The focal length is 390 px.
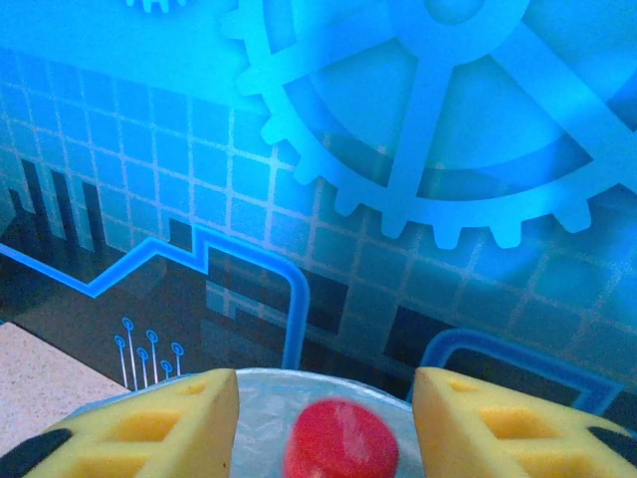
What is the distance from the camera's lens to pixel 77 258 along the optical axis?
439mm

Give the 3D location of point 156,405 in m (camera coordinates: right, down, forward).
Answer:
(-0.030, 0.030, 0.071)

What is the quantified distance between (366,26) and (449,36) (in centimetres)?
4.6

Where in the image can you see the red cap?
(341, 440)

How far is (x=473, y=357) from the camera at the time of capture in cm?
28.1

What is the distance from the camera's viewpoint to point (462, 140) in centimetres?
22.3

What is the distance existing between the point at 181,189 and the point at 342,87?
167mm

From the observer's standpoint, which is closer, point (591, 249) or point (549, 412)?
point (549, 412)

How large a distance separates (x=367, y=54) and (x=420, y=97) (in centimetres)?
3.9

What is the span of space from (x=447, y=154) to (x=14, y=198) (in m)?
0.47

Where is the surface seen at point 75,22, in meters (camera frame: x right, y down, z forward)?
(-0.190, -0.171, 0.299)

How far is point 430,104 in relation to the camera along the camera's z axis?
8.73 inches

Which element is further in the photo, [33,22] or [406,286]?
[33,22]

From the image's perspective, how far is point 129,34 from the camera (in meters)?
0.28

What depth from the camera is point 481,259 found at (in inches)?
9.77

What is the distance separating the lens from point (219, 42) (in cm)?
25.8

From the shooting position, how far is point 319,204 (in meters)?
0.28

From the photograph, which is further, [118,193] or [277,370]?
[118,193]
